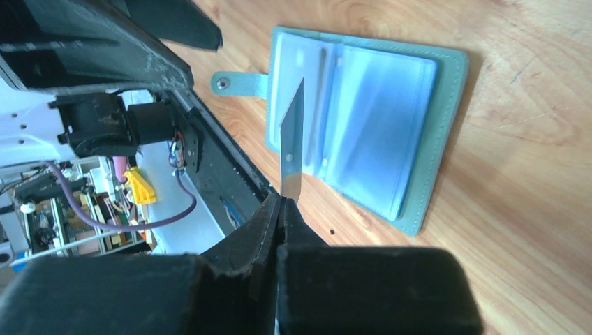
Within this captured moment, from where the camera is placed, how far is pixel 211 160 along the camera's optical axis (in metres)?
0.411

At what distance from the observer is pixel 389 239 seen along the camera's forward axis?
0.196m

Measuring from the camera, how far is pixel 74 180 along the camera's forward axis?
1266 mm

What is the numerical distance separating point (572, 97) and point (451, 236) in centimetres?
8.4

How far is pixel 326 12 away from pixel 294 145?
4.18 inches

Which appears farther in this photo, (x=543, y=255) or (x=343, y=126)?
(x=343, y=126)

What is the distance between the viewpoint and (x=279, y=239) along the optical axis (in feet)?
0.308

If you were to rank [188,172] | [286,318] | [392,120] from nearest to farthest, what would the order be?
1. [286,318]
2. [392,120]
3. [188,172]

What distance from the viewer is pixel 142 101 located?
0.541 metres

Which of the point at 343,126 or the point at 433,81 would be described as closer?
the point at 433,81

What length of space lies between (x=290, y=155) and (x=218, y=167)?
0.273 meters

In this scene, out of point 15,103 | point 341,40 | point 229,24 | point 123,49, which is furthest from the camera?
point 15,103

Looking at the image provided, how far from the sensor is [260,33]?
25.9 centimetres

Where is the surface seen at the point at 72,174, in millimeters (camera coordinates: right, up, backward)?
(-935, -35, -1256)

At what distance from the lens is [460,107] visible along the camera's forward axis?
0.472 ft

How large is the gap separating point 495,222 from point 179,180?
0.482 m

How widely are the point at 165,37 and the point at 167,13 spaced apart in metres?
0.015

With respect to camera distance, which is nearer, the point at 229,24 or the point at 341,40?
the point at 341,40

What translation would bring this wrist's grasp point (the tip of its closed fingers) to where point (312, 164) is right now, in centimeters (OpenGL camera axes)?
(2.0, 1.9, -7.5)

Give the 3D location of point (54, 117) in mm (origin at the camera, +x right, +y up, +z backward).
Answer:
(-293, 59, -364)

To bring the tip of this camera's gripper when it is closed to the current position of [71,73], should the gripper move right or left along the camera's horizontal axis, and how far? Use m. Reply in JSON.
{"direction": "left", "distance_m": 0.109}

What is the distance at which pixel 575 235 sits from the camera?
0.120 m

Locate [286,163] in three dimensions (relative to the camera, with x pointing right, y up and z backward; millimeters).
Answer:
(-3, 1, -144)

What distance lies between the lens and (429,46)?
0.481 feet

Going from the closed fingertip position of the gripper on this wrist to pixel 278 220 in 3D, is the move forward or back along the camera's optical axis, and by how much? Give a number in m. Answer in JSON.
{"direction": "back", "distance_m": 0.042}

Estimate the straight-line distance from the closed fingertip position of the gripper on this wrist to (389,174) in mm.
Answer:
68

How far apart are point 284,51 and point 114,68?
0.121 meters
